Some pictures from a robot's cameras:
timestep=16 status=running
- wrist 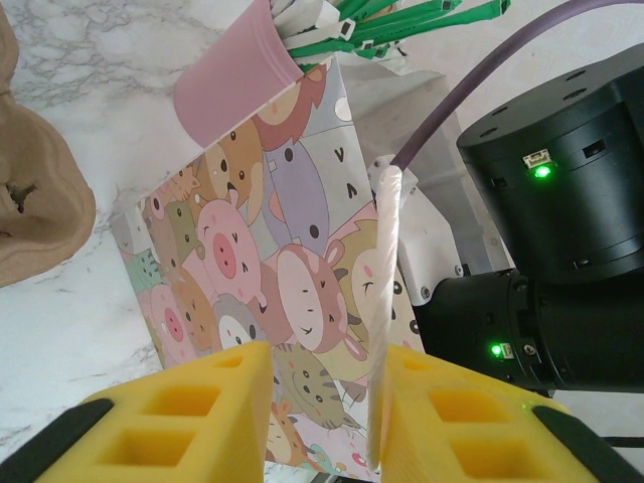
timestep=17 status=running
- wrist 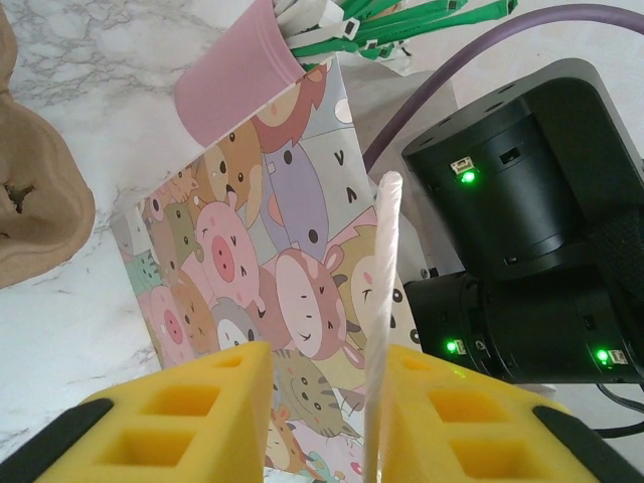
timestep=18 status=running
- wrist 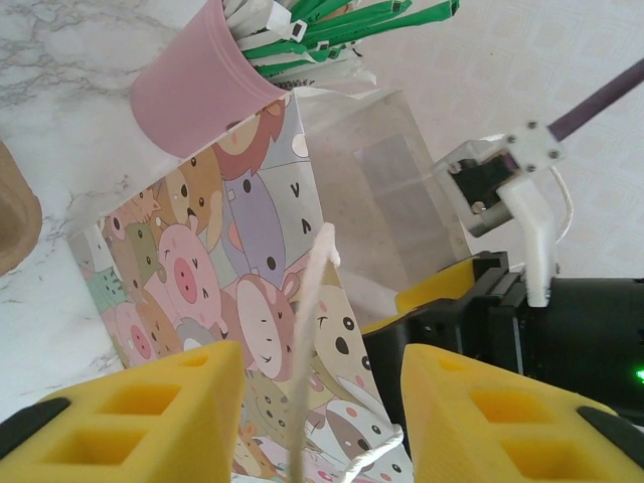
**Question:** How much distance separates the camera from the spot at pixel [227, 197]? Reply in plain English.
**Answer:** Looks like 0.184 m.

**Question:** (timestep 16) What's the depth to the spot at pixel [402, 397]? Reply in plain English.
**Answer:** I'd say 0.067 m.

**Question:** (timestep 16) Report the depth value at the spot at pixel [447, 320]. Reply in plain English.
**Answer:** Depth: 0.187 m.

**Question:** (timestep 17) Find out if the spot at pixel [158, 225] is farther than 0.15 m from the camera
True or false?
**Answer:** true

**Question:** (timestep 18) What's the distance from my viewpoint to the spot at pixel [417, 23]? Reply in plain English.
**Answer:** About 0.298 m.

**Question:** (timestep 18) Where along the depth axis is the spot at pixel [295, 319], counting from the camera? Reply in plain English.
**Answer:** I'd say 0.172 m.

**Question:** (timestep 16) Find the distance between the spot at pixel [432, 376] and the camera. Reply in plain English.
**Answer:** 0.073 m or so.

